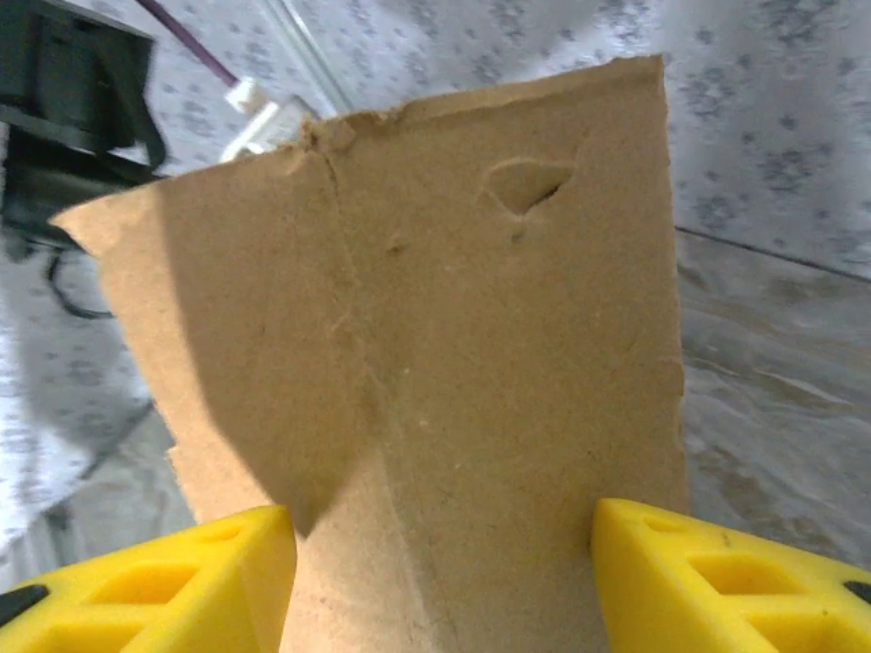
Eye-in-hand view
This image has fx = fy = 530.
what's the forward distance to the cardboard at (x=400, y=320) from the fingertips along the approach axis 10 mm
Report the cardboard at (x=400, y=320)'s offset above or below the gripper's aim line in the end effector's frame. up: 36 mm
